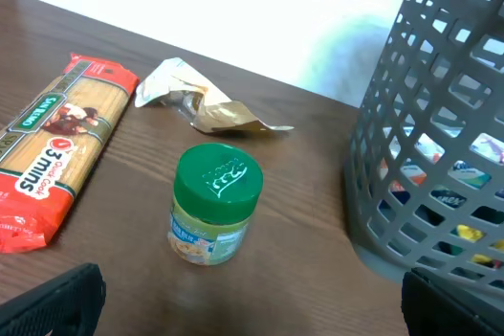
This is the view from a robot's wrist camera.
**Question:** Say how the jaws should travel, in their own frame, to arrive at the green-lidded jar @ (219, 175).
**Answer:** 2.4 cm to the left, 3.0 cm down, 13.3 cm forward

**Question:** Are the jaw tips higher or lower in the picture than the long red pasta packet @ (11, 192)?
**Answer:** Lower

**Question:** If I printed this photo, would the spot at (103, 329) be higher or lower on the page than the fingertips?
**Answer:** Lower

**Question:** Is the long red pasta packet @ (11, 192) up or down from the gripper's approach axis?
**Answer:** Down

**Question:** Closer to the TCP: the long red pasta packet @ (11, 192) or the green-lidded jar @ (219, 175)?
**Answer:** The green-lidded jar

